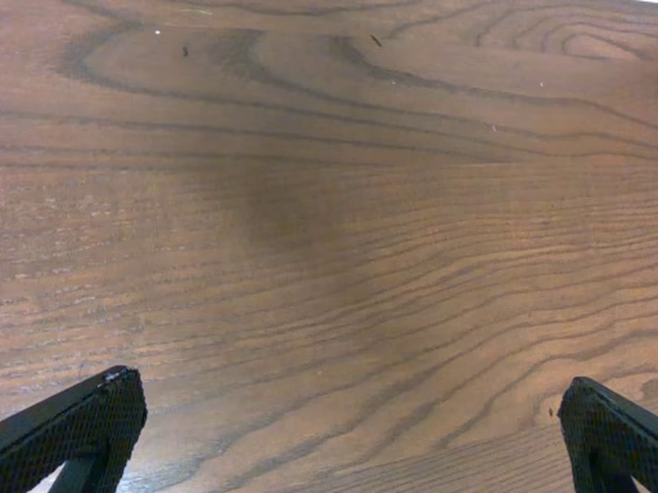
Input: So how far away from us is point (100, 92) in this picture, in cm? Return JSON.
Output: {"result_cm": 26.6}
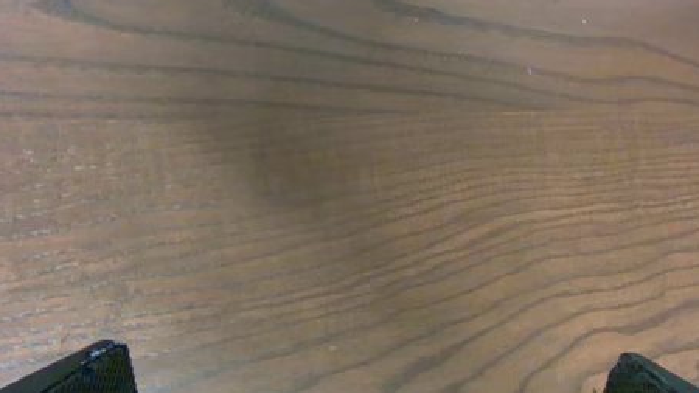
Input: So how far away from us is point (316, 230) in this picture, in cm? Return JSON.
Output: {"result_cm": 27.9}
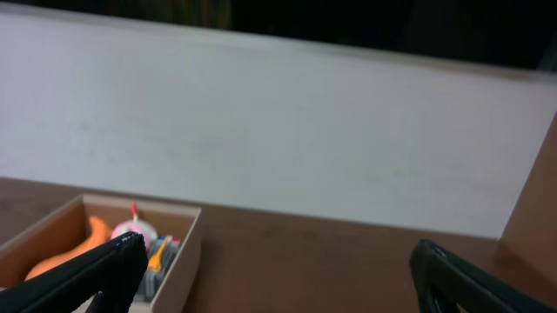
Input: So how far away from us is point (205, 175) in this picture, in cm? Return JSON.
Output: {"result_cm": 63.6}
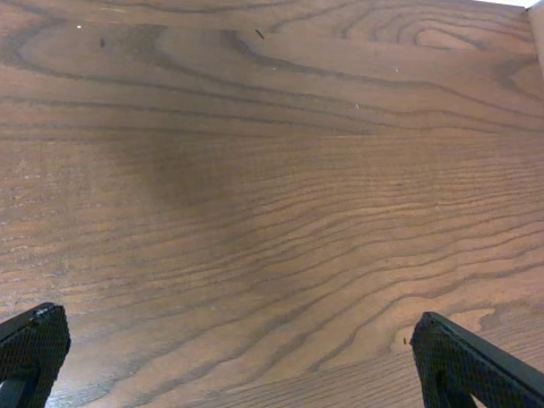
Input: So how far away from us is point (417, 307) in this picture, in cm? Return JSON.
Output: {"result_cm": 33.8}
